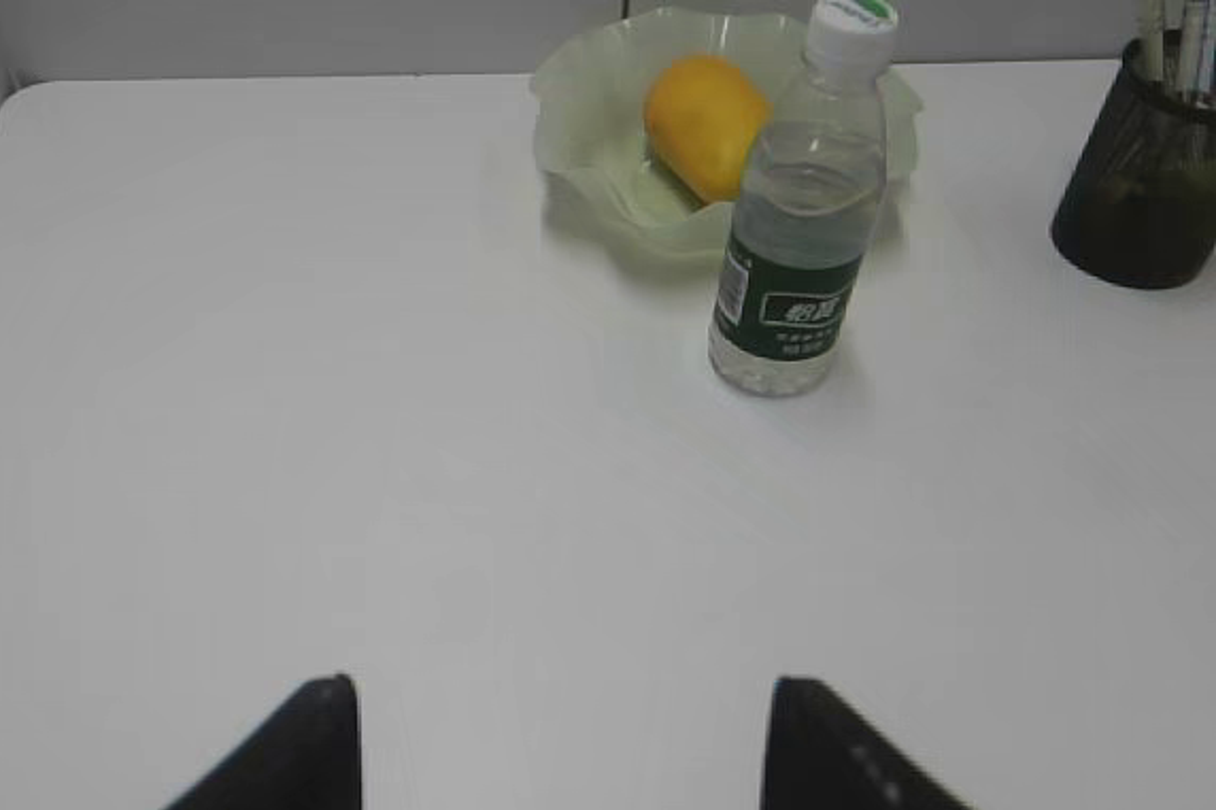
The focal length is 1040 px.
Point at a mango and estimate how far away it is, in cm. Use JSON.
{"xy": [704, 126], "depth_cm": 55.5}
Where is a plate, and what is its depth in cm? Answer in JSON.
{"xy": [589, 117], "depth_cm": 59.7}
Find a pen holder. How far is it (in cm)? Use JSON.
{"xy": [1136, 190], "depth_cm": 51.5}
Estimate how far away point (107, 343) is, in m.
0.504
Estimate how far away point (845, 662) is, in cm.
39.0
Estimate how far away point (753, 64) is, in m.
0.615
